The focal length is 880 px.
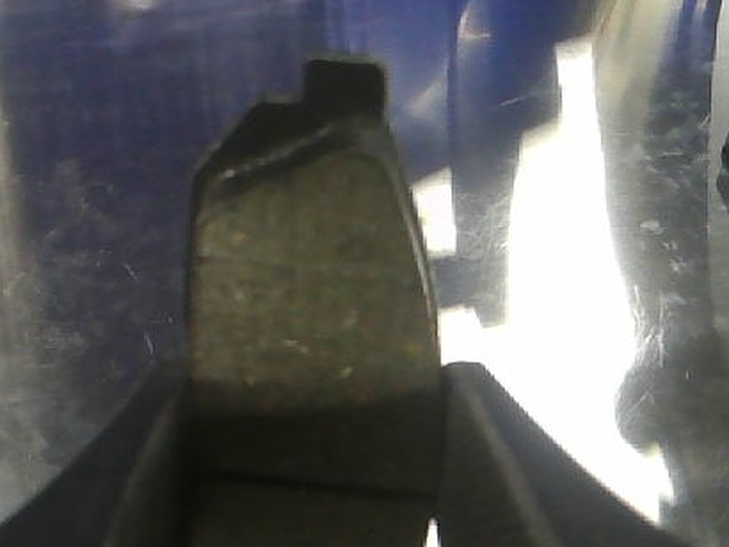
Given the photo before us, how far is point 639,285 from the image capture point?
0.437 m

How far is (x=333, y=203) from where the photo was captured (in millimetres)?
107

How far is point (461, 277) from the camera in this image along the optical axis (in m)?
0.417

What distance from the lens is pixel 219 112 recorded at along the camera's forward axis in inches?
18.20

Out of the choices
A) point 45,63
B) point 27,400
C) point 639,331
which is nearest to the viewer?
point 27,400

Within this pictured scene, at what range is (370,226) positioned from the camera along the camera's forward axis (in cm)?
10.8

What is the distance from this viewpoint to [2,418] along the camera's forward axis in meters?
0.350

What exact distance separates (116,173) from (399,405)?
1.139 feet

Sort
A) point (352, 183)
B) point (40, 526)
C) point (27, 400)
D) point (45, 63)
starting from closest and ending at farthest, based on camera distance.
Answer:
point (40, 526)
point (352, 183)
point (27, 400)
point (45, 63)

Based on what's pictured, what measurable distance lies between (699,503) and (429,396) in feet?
0.980

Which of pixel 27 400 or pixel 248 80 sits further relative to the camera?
pixel 248 80

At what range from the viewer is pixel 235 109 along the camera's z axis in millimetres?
463

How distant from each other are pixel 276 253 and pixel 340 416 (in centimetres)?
2.2

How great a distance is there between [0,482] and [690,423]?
283 mm

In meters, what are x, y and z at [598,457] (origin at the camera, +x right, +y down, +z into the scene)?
(0.095, 0.074, 0.373)

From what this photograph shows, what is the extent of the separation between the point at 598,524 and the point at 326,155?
0.050 meters

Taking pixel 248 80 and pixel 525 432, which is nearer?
pixel 525 432

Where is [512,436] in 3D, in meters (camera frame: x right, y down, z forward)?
(0.016, 0.018, 0.099)

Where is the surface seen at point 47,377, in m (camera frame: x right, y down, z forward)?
(-0.130, 0.043, 0.360)

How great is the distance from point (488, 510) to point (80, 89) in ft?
1.380

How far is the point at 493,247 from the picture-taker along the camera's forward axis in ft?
1.421

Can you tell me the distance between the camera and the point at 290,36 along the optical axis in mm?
511

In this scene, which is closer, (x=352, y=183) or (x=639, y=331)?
(x=352, y=183)
